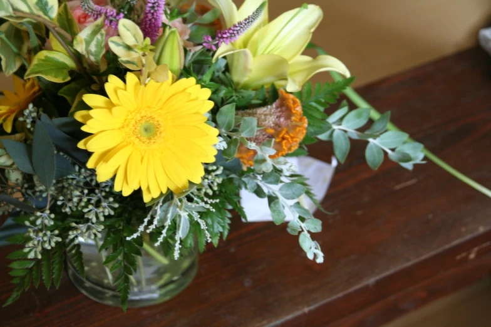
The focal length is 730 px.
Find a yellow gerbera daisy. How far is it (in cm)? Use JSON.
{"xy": [148, 134], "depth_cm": 50.6}
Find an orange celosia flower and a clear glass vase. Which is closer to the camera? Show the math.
Orange celosia flower: at (276, 127), depth ≈ 56.4 cm
Clear glass vase: at (142, 281), depth ≈ 66.5 cm
Compare the depths: 56.4 < 66.5
Closer: orange celosia flower
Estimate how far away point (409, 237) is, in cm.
78.1
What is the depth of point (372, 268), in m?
0.753
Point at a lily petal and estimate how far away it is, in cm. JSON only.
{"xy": [287, 33], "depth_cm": 57.4}
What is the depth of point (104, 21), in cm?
51.6
